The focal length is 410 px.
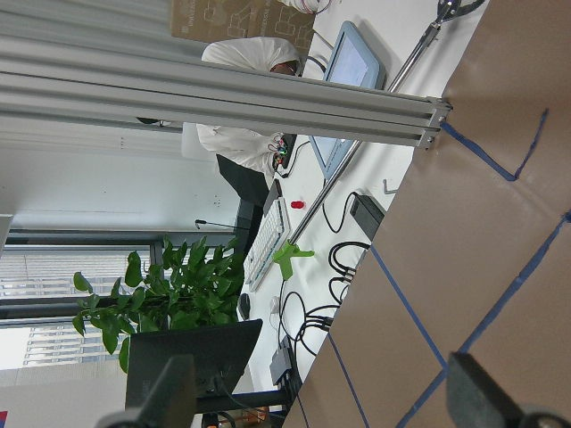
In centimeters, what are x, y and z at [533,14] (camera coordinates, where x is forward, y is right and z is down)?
(43.7, 26.1, -21.2)

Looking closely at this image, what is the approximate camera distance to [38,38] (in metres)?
0.38

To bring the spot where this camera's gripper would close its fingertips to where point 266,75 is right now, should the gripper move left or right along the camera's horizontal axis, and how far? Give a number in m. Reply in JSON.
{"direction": "left", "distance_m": 0.035}

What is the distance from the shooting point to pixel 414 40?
737mm

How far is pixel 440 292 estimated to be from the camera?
0.56 meters

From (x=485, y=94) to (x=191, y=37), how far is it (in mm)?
2582

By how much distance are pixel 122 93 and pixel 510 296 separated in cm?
46.2

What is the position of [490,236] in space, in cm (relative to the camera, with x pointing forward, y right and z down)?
(48.2, 23.5, 2.6)

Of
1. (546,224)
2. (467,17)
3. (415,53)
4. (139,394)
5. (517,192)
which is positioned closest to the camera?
(546,224)

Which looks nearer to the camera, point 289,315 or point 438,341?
point 438,341

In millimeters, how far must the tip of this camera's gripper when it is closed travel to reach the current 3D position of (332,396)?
736

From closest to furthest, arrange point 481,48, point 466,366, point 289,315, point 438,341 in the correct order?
point 466,366, point 481,48, point 438,341, point 289,315

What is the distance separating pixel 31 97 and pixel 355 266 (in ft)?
2.19

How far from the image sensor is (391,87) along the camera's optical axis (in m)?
0.73

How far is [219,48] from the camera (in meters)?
1.50

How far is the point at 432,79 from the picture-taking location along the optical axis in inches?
27.13

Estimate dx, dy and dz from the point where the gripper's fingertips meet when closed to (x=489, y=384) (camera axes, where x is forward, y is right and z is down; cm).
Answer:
(-4.0, 4.7, -0.8)

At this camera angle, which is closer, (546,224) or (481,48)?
(546,224)

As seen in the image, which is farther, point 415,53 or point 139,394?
point 139,394

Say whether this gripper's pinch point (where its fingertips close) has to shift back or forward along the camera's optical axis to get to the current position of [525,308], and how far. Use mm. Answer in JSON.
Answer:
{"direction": "forward", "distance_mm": 276}

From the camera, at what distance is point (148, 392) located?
1.10 meters

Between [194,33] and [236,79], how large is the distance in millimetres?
2546

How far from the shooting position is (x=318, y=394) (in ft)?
2.89

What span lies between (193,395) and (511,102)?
46.3cm

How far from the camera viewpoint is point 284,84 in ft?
1.49

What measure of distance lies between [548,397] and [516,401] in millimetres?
41

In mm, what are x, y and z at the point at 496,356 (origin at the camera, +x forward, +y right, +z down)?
(469, 237, 161)
